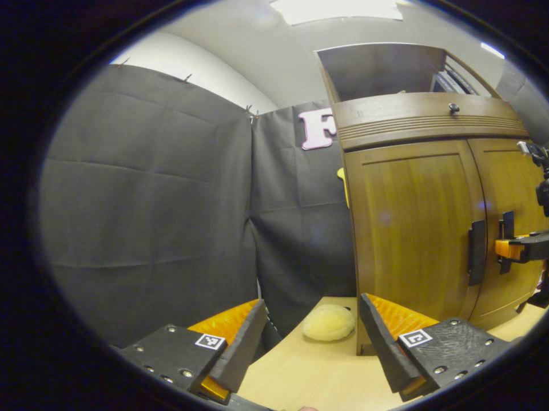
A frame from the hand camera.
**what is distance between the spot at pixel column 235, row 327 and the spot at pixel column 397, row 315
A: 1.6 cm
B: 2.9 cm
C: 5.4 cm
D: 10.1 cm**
D

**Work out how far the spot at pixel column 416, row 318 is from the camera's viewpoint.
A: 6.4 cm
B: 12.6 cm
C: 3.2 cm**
A

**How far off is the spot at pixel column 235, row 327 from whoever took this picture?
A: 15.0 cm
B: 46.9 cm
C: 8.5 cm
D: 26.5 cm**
C

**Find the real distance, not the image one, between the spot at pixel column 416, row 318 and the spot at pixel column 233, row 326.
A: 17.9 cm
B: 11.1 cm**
B

